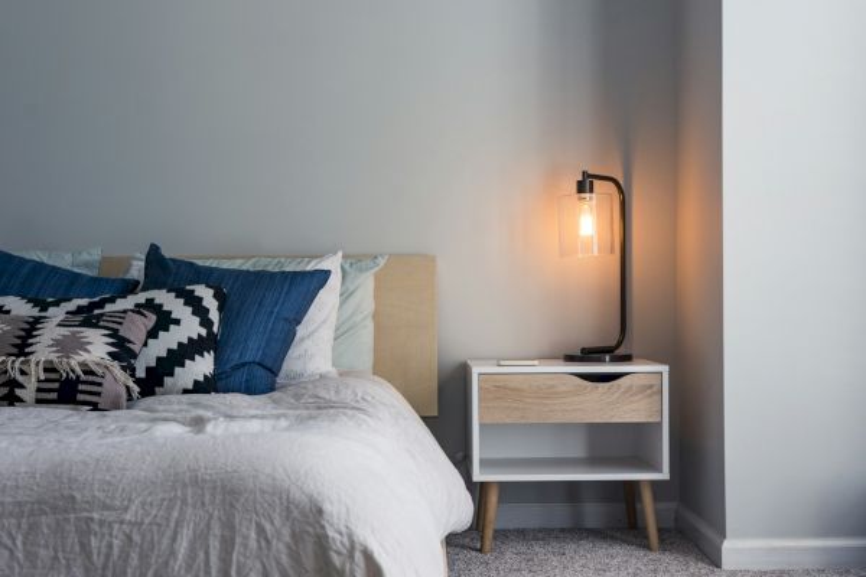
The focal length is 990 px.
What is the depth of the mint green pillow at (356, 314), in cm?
307.2
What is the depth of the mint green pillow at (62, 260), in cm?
310.4
